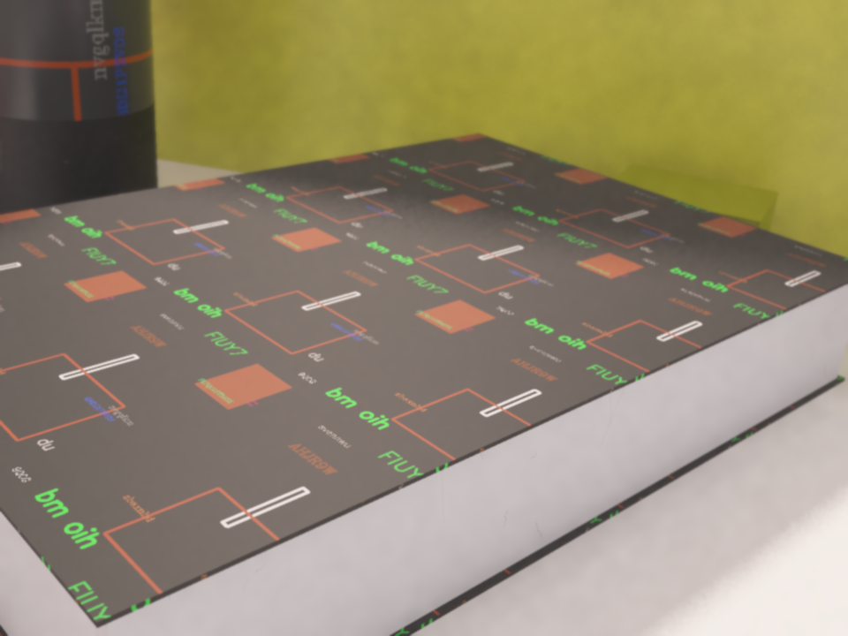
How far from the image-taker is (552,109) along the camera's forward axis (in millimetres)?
364

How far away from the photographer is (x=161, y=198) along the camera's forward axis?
0.272m

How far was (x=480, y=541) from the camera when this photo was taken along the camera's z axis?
0.183 metres

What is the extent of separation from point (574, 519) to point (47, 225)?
145 millimetres

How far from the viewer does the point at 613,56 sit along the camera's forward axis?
35.2 cm

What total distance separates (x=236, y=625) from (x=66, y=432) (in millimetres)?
45

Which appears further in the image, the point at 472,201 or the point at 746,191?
the point at 746,191

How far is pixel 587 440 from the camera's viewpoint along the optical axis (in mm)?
197

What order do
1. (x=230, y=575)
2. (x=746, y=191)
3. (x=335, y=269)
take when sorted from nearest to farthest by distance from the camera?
(x=230, y=575) → (x=335, y=269) → (x=746, y=191)

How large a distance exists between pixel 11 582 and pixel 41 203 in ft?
0.621

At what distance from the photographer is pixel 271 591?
0.489 ft

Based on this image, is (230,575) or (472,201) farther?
(472,201)

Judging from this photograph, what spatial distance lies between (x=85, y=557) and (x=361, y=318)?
0.290ft

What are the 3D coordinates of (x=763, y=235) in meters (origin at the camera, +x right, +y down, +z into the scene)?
(0.095, -0.023, 0.281)

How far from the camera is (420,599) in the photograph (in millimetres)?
177

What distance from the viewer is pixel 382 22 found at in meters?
0.369

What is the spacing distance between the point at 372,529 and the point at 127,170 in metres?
0.209

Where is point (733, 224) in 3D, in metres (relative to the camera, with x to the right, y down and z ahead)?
(0.088, -0.027, 0.287)

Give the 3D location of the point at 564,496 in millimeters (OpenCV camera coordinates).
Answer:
(28, 35, 199)

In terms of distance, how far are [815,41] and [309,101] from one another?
0.182 meters

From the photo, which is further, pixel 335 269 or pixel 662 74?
pixel 662 74

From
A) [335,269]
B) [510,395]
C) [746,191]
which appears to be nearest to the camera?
[510,395]

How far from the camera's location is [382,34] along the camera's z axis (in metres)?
0.370
